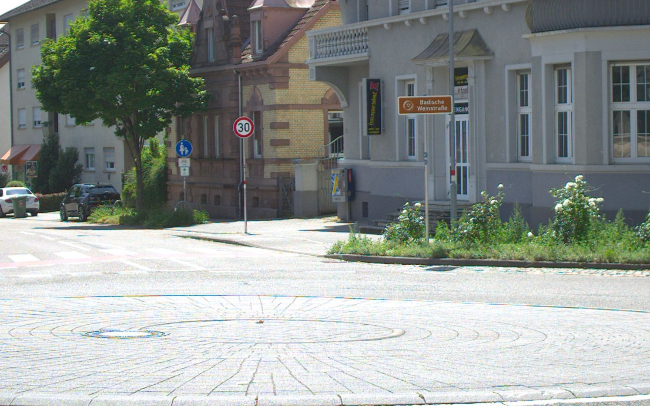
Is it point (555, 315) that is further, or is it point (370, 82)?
point (370, 82)

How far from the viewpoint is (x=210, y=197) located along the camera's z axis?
58.8m

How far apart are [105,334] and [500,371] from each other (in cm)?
429

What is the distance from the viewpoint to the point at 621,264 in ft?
77.1

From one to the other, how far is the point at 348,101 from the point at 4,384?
43813 mm

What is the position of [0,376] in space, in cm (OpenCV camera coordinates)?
(-220, 117, 1012)

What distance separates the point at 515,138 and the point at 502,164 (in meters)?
0.83

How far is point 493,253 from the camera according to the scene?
980 inches

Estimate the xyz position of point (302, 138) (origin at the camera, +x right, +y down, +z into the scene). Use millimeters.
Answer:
(-810, -2271, 52409)

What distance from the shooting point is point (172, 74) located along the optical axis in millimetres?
53843

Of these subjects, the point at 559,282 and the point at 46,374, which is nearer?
the point at 46,374

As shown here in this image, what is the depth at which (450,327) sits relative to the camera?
47.0ft

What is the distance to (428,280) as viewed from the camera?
21725 mm

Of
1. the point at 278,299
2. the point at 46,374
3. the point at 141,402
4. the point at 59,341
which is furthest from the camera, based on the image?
the point at 278,299

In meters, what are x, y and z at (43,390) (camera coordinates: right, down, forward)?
(-1.77, 1.17, 9.37)

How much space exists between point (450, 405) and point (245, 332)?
4972 millimetres

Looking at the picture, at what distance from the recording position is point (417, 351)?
1204 centimetres

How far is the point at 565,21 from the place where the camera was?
3293 cm

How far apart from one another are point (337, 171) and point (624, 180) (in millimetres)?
19255

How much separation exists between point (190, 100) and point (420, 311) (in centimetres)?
4046

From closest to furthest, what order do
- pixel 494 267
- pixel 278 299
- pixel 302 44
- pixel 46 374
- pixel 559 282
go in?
1. pixel 46 374
2. pixel 278 299
3. pixel 559 282
4. pixel 494 267
5. pixel 302 44

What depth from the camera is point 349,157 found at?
5316cm

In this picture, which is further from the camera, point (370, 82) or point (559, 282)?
point (370, 82)
